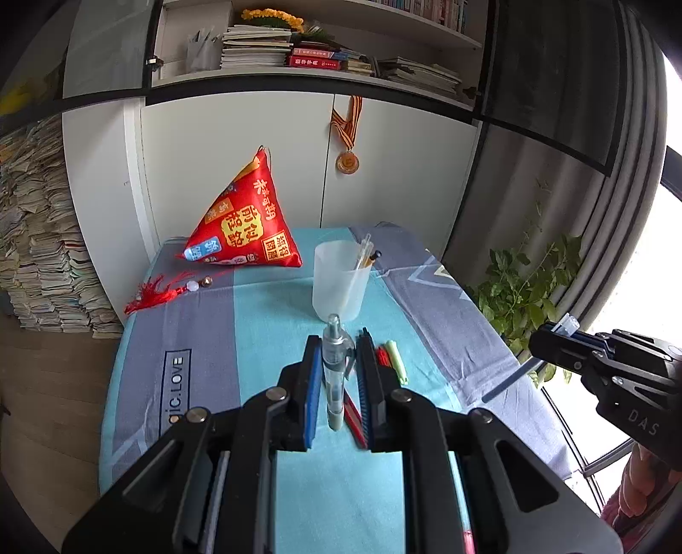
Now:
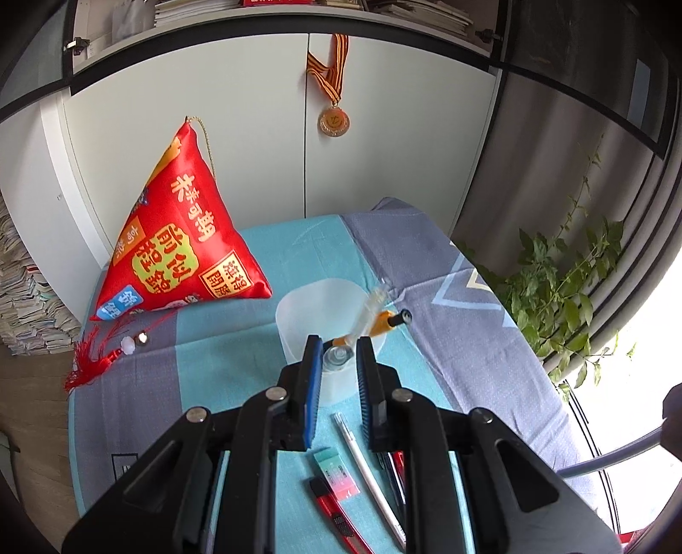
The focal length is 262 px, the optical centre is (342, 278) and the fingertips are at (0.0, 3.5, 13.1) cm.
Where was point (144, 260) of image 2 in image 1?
[230, 223]
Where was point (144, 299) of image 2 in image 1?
[222, 249]
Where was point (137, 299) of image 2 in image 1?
[217, 248]
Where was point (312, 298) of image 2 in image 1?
[333, 251]
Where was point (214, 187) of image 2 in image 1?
[274, 192]
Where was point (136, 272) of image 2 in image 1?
[223, 229]
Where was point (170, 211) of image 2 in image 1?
[251, 198]
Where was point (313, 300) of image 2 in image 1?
[334, 253]
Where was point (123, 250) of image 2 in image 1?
[215, 215]
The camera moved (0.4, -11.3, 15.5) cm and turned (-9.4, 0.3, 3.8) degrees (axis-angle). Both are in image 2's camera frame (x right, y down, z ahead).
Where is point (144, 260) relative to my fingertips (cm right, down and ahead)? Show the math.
In image 1: (230, 223)
Lens distortion: noticeable, but triangulation still works here
Corrected for the turn = (230, 223) rotated by (9.4, -0.3, -3.8) degrees = (218, 184)
Parallax in y = 184 - 260 = -76 px
Pixels from centre = 184 - 278 = -94 px
Depth = (focal length * move down - pixels from centre * move ahead) / parallax = (262 * (-11.3) - (-94) * 15.5) / (-76) = (-2960.6 - (-1457)) / (-76) = -1503.6 / (-76) = 19.8 cm
Right of the camera ≈ -19.0 cm
Down from the camera ≈ -1.7 cm
Offset = (right, down, depth) - fingertips = (-19.0, -1.7, 19.8) - (0.0, 3.5, 13.1) = (-19.0, -5.2, 6.7) cm
Between the fingers? no
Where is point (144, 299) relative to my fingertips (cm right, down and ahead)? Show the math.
In image 1: (222, 249)
Lens distortion: too large to triangulate
Depth ≈ 20.2 cm
Right of the camera ≈ -19.4 cm
Down from the camera ≈ 2.1 cm
Offset = (right, down, depth) - fingertips = (-19.4, 2.1, 20.2) - (0.0, 3.5, 13.1) = (-19.4, -1.4, 7.1) cm
Between the fingers? no
